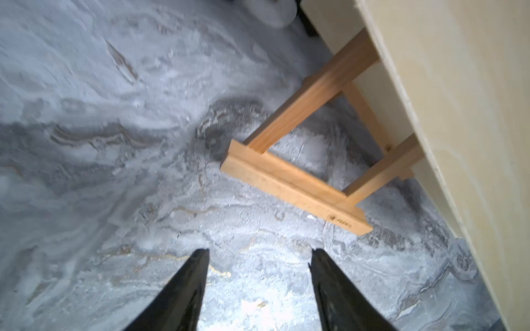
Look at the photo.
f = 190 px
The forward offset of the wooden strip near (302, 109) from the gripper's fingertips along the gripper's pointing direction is 9.4 centimetres.
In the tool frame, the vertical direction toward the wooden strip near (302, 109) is up.
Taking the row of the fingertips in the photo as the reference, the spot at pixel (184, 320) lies below it.
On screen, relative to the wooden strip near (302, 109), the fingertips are lower.
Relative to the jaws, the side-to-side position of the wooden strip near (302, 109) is 3.5 centimetres to the right.
